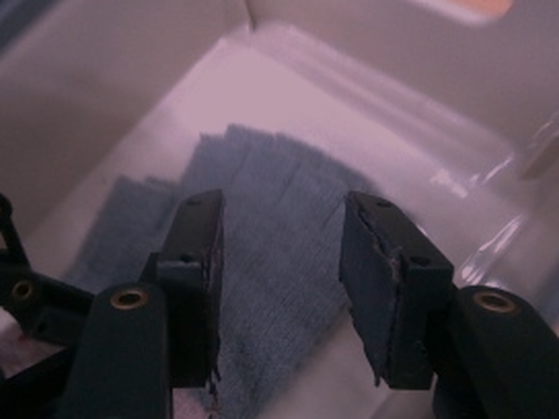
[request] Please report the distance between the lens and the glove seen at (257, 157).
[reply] 203 mm, roughly.
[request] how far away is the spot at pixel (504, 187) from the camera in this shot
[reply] 188 mm or so.
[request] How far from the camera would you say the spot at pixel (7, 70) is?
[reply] About 166 mm from the camera.
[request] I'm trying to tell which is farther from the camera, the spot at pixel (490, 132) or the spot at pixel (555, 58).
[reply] The spot at pixel (490, 132), it's more distant.
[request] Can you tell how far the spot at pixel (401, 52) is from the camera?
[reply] Its depth is about 194 mm.
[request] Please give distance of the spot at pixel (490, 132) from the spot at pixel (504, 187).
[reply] About 24 mm apart.
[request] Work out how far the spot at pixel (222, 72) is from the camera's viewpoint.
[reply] About 233 mm.
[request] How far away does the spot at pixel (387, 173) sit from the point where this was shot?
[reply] It's roughly 198 mm from the lens.
